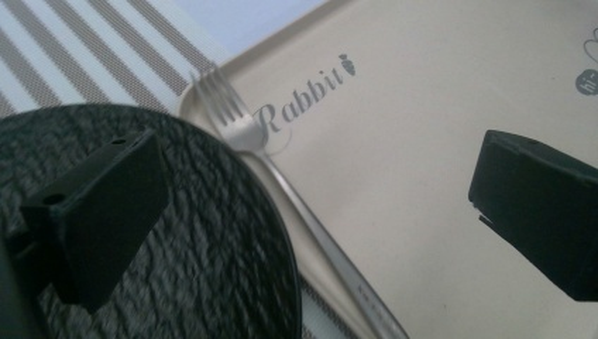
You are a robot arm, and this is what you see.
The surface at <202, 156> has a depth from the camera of 16.2 cm.
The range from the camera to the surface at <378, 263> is 16.5 cm.
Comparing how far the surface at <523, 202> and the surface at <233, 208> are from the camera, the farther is the surface at <233, 208>.
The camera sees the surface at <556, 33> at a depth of 25.8 cm.
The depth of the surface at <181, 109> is 18.2 cm.
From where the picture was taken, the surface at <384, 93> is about 21.1 cm away.
